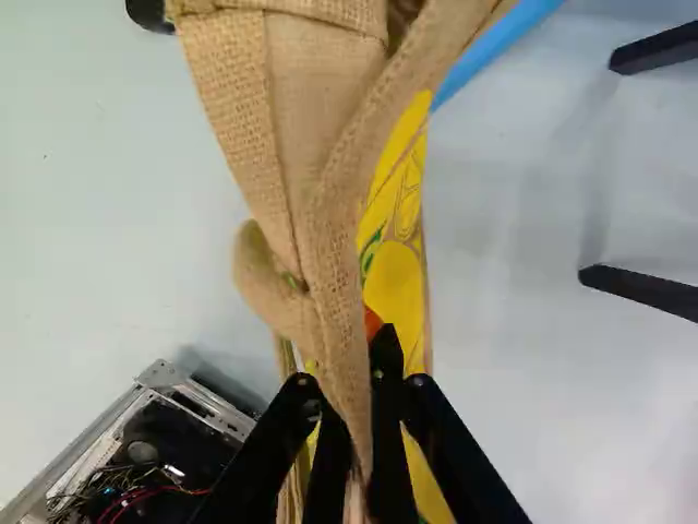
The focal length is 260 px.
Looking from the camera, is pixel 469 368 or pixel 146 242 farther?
pixel 469 368

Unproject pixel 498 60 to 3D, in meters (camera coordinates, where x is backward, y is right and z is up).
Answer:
(-0.389, 0.213, 0.322)

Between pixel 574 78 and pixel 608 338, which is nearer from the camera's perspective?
pixel 574 78

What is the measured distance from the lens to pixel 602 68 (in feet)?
1.293

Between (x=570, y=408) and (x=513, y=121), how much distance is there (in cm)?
64.8

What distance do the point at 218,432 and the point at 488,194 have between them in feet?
2.149

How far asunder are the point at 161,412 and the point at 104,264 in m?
0.289

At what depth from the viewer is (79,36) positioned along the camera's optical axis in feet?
1.185

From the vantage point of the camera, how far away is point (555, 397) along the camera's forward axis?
1.953 ft

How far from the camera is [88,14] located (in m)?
0.353

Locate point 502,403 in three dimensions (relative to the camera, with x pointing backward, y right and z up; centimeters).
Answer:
(-59.5, 32.9, -30.0)

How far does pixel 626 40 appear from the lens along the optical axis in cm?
38.2

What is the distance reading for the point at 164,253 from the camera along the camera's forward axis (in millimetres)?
471

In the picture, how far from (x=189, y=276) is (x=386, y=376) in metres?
0.487

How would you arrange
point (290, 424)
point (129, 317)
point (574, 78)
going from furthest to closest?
point (129, 317) → point (574, 78) → point (290, 424)

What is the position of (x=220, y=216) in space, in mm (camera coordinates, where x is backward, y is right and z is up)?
(-452, -240, 97)

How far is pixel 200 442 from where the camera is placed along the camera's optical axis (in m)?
0.464

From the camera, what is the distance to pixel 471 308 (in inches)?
20.39

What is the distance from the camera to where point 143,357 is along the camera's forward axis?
0.538 meters

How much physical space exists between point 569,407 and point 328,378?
0.771m

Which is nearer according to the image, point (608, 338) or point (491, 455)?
point (608, 338)

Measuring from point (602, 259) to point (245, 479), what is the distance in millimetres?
656

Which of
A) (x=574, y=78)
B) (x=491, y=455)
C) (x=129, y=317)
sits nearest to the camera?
(x=574, y=78)
